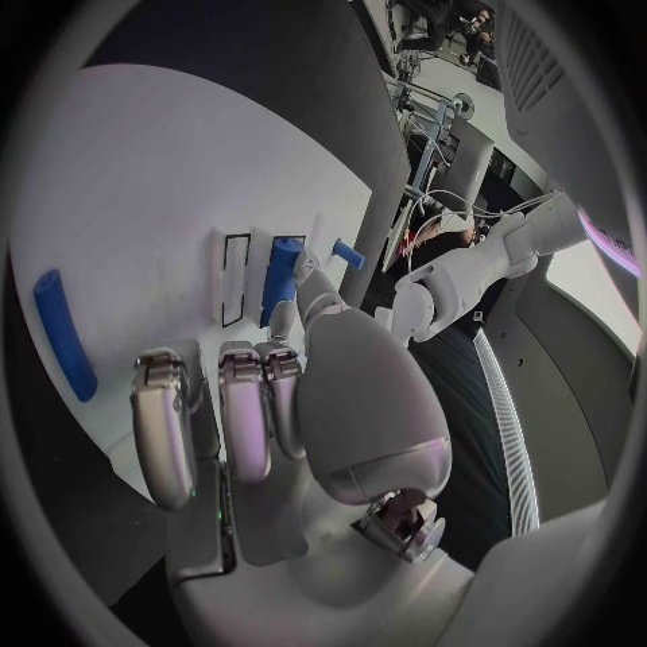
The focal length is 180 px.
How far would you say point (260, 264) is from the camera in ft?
0.43

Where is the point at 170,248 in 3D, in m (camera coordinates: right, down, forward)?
(-0.077, -0.031, 0.072)

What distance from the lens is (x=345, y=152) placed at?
0.16 m

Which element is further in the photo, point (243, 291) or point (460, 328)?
point (460, 328)

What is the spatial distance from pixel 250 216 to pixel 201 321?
0.07 meters

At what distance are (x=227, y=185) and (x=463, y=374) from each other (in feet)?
7.42

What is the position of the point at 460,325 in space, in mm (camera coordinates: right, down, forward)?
(2100, 25, 2219)

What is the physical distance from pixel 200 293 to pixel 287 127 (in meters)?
0.11

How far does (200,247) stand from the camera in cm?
8.8

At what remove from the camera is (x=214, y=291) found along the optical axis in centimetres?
11.0

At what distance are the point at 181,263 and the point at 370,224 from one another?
13.85 inches

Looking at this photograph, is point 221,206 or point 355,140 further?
point 355,140

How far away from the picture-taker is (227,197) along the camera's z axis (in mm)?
88

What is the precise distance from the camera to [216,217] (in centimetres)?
8.8

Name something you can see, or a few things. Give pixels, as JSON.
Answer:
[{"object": "blue bar", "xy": [65, 336]}]

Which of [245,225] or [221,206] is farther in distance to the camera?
[245,225]

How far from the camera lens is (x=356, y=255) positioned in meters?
0.21

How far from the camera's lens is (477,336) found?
2052 mm
